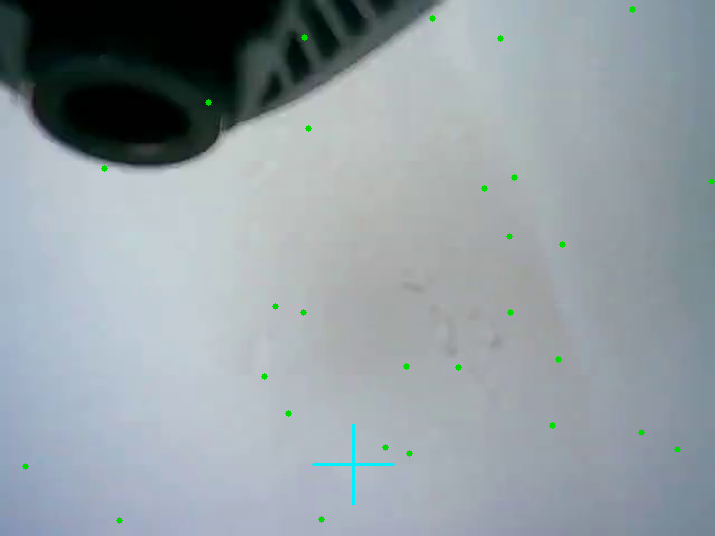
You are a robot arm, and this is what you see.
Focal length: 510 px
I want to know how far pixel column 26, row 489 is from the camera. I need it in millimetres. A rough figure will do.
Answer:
212 mm.
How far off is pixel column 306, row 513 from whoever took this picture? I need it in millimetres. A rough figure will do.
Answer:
Pixel column 306, row 513 sits about 216 mm away.
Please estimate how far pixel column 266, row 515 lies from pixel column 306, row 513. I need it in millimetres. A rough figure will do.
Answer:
About 17 mm apart.
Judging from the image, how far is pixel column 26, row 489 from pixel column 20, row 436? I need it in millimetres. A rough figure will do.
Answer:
About 23 mm apart.
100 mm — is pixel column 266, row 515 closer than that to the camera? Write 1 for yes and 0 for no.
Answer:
0
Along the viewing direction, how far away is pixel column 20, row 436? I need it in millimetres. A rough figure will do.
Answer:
212 mm.
